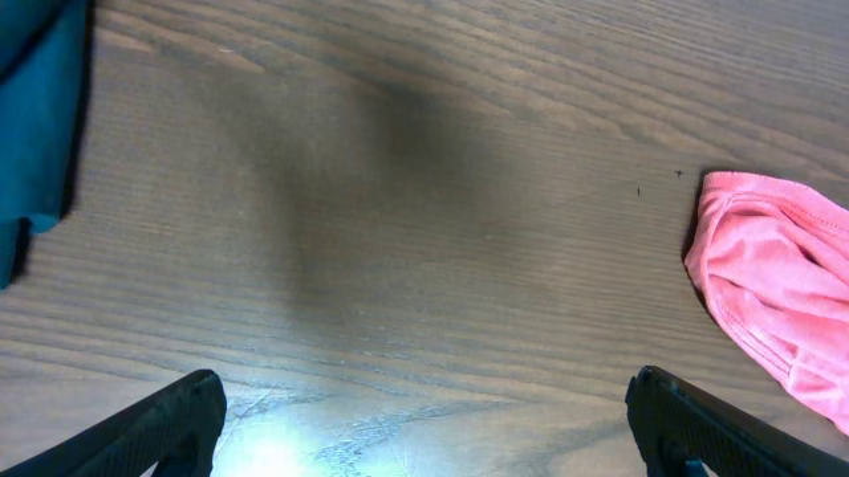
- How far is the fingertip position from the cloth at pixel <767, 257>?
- Approximately 31.7 centimeters.
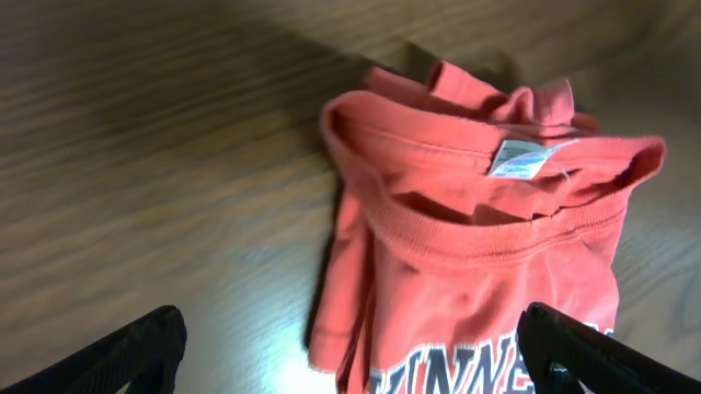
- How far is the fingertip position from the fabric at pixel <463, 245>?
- Approximately 10.2 centimeters.
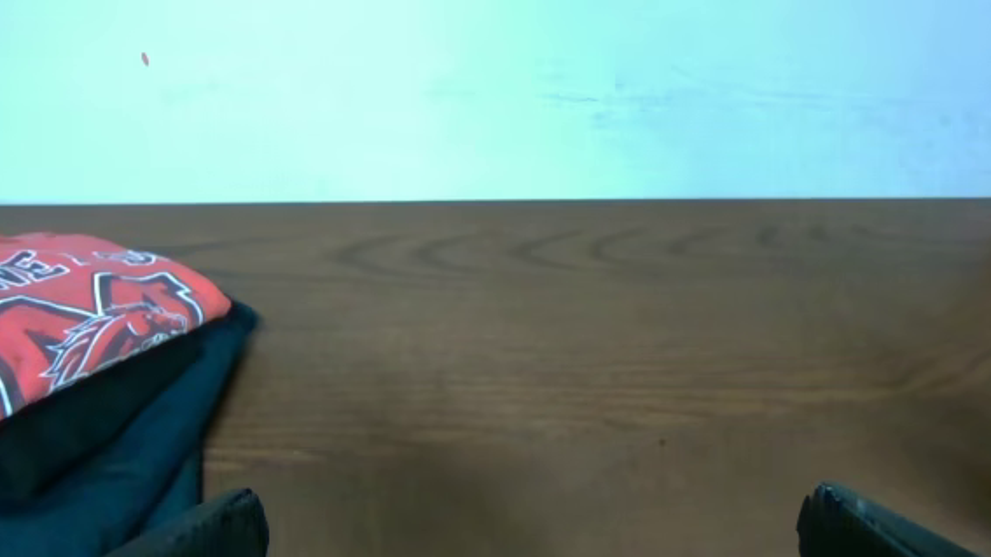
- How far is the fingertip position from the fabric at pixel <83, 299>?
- Approximately 40.7 centimeters.
